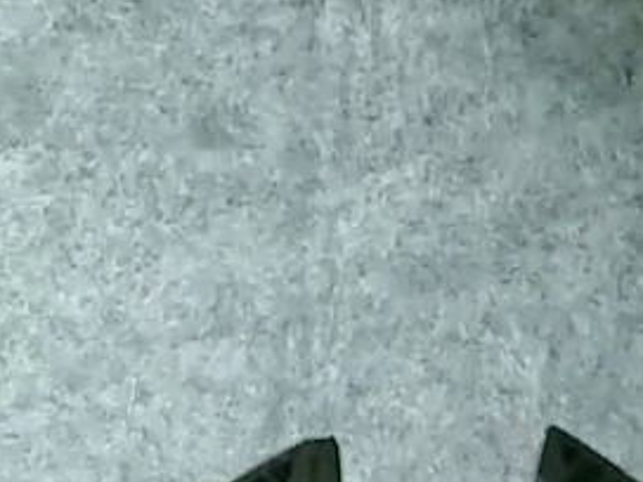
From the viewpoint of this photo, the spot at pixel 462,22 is 19.1 cm away.
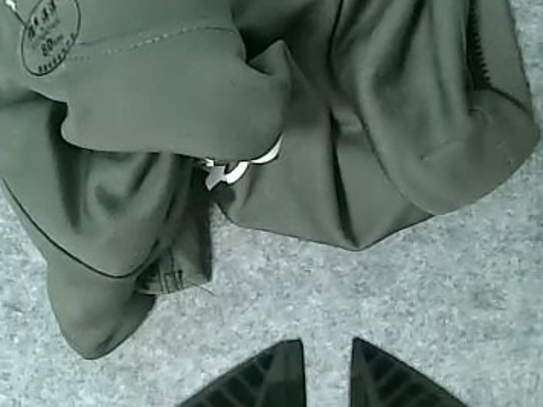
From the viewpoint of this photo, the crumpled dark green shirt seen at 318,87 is 20.6 cm away.
